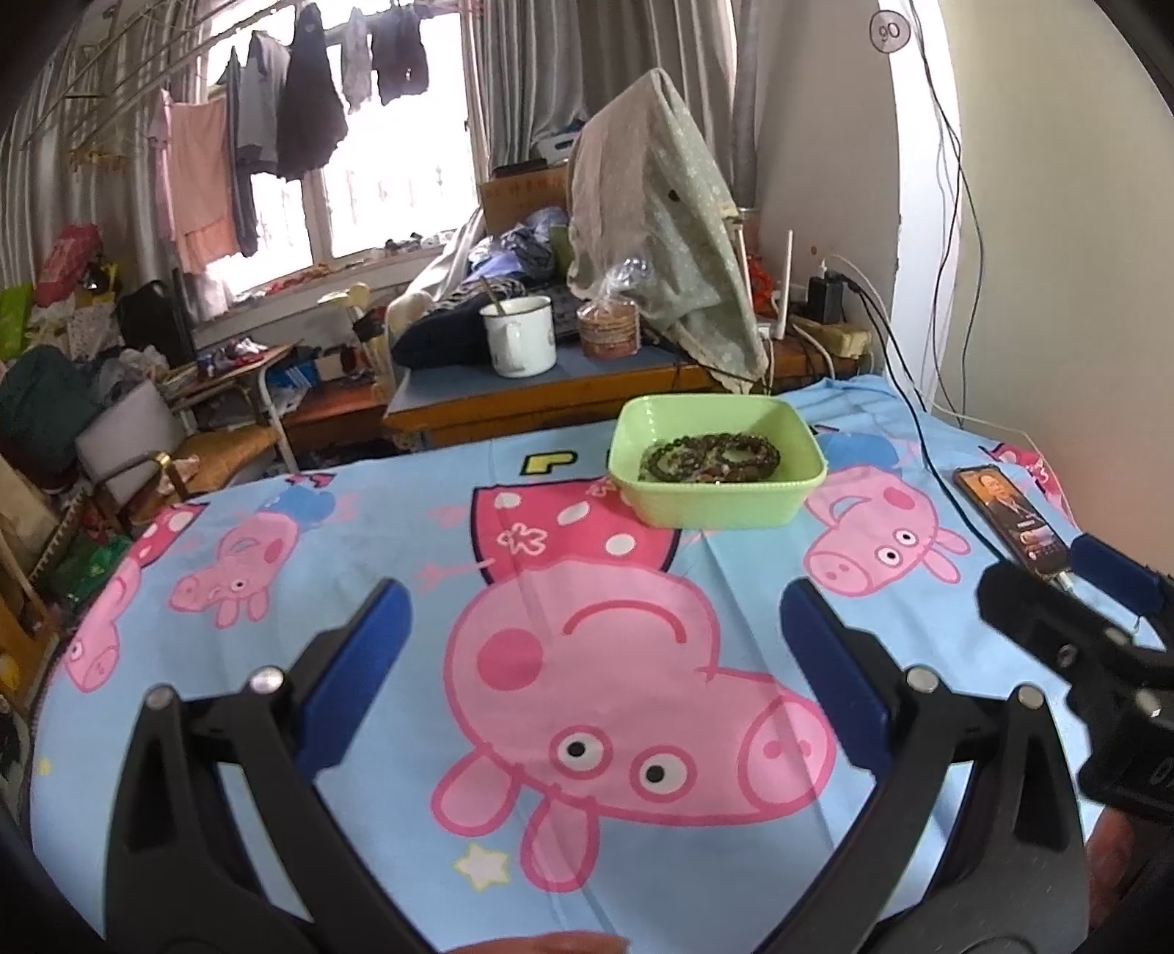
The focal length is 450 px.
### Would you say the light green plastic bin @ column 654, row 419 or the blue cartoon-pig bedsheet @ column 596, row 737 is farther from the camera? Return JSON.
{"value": "light green plastic bin"}

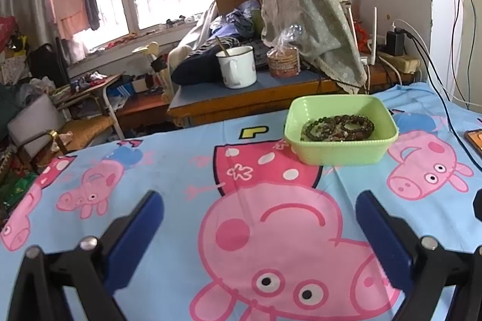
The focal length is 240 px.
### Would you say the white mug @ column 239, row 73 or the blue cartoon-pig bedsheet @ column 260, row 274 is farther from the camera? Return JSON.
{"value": "white mug"}

